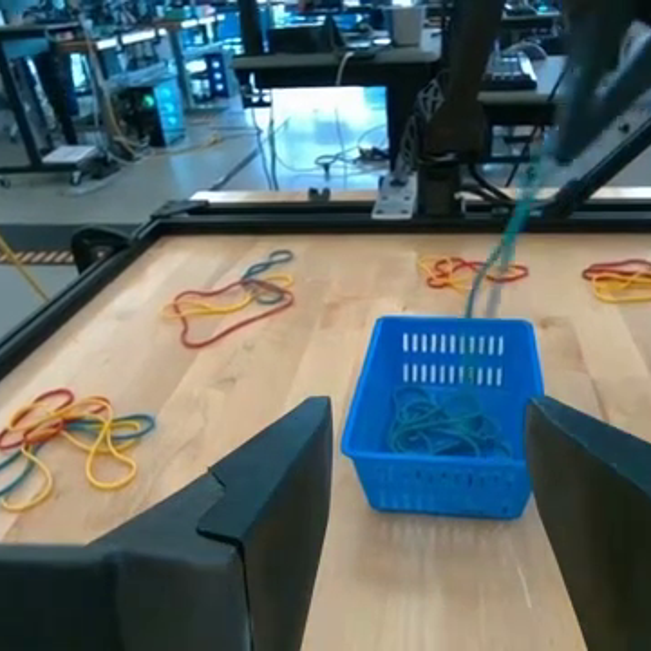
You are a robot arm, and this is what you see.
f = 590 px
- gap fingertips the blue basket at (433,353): 33.2 cm
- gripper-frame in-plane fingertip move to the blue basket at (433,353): right 3.2 cm, down 11.0 cm
